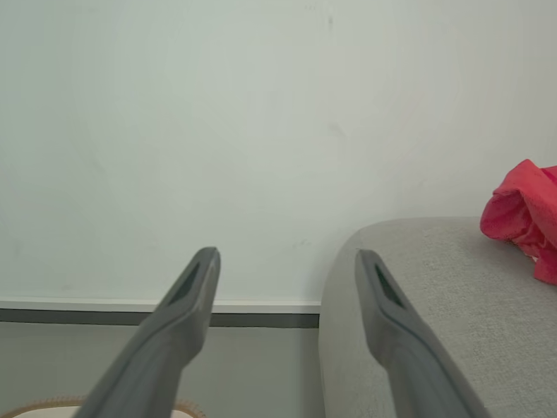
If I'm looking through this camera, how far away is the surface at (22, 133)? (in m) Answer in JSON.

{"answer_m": 0.61}

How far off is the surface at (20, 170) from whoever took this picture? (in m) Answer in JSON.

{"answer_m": 0.63}

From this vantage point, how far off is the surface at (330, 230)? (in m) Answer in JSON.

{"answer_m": 0.67}

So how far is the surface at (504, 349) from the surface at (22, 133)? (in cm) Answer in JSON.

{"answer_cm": 75}

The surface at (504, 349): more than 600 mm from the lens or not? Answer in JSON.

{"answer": false}

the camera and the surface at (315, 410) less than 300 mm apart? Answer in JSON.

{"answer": false}

